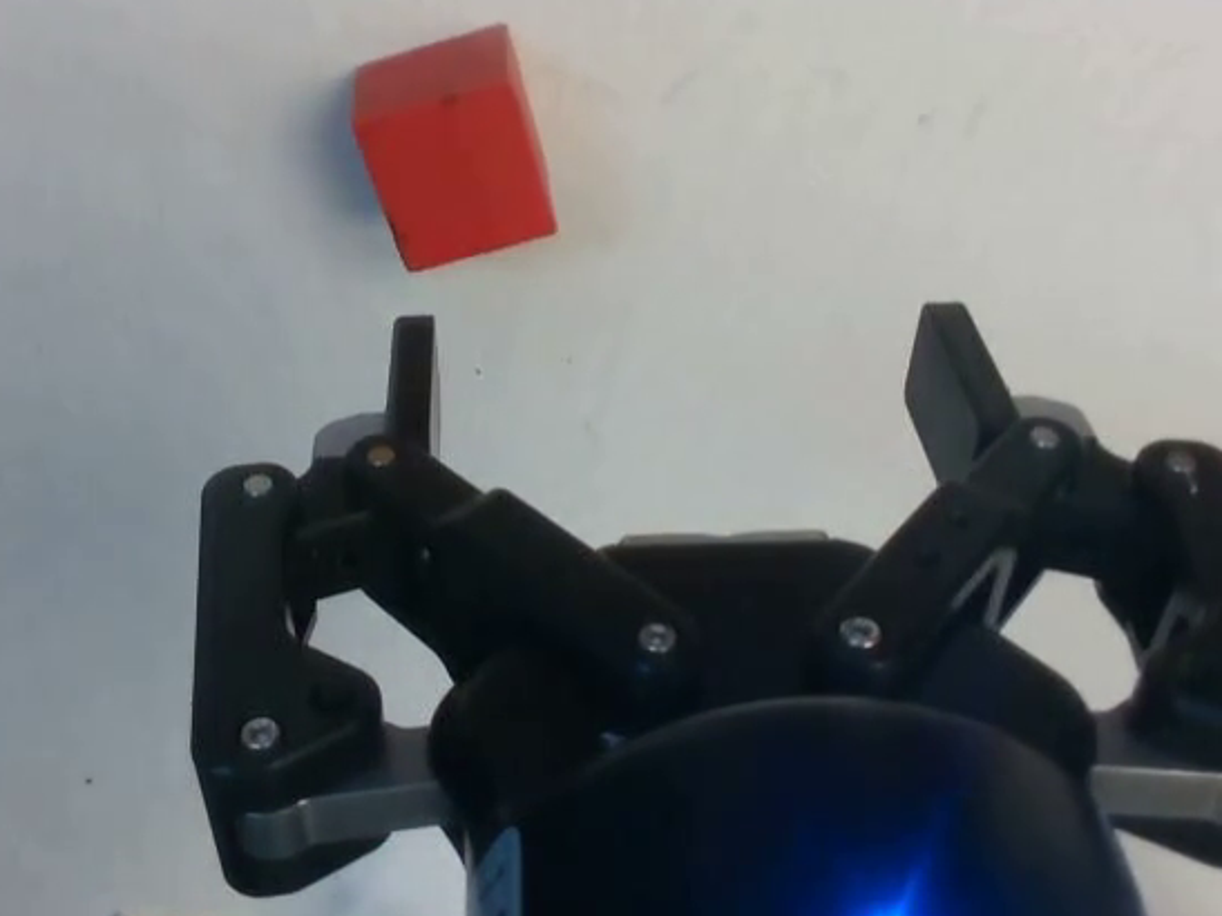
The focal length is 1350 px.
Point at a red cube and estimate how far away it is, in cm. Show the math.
Position in the image: (456, 148)
Opposite edges: (422, 47), (480, 256)
Size in the image = √((480 - 422)² + (256 - 47)²) = 217 px
Physical size ≈ 6.9 cm
Depth = focal length × physical size / size in the image = 1350 × 6.9 / 217 = 42.9 cm
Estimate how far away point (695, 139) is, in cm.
44.8
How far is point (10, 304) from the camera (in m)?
0.475
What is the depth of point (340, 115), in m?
0.440
